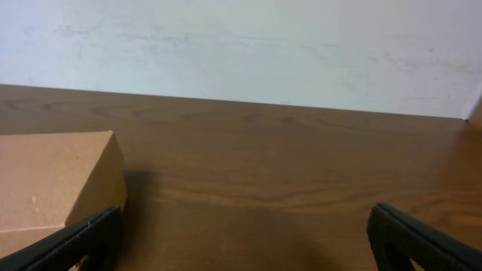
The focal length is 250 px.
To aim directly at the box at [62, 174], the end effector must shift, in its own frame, down.
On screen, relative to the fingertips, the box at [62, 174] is higher.
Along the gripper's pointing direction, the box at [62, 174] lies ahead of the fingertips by 3.9 inches.
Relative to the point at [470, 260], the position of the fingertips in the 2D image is higher.
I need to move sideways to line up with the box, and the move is 5.9 inches to the left.
